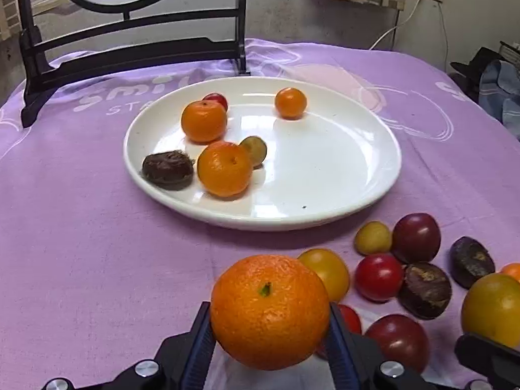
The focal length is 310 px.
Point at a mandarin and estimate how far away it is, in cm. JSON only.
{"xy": [270, 312], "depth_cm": 9.7}
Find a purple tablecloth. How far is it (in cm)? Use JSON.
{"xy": [47, 256], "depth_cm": 19.9}
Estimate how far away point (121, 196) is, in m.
0.245
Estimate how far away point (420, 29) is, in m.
0.920
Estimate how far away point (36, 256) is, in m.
0.197
